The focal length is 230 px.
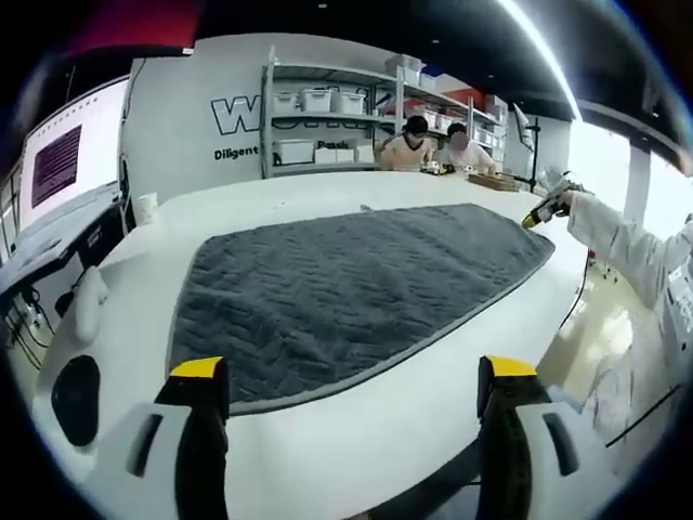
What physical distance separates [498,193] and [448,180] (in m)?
0.312

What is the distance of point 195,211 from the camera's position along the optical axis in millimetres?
554

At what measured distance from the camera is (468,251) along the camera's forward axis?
12.81 inches

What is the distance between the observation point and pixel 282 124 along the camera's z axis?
92.07 inches

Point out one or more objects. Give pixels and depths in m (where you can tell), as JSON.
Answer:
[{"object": "dark grey quilted fabric towel", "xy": [357, 293], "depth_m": 0.232}, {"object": "white sleeve", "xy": [628, 244]}, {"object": "large white desk", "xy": [357, 432], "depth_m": 0.110}]

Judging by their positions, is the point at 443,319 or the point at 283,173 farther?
the point at 283,173

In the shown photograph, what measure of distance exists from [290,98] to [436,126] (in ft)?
6.786

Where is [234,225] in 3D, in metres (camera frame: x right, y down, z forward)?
(-0.237, -0.069, 0.422)

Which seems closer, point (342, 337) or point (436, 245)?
point (342, 337)

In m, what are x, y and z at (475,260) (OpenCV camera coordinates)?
(0.185, 0.001, 0.303)

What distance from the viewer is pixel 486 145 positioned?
3232mm

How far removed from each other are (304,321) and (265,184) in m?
0.851

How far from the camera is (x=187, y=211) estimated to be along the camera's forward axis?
560mm

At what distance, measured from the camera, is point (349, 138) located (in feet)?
9.264

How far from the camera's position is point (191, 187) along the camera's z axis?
6.931 feet

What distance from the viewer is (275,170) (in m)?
2.124

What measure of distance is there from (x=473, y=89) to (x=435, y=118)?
7.597 feet

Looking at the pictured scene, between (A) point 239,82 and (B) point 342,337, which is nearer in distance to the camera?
(B) point 342,337
